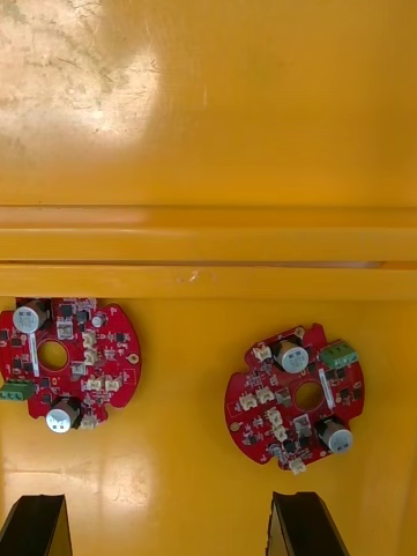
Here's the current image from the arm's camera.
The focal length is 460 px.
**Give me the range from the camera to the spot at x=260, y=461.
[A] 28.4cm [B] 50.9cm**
A

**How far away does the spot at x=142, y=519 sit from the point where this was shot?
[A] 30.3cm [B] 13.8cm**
A

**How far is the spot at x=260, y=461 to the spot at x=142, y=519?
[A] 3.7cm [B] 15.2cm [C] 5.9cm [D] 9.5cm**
D

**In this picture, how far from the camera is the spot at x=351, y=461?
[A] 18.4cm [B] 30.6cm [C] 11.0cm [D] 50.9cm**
B

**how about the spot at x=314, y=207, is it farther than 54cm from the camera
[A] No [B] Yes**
A

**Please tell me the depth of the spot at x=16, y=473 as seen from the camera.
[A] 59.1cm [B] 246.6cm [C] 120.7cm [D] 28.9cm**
D

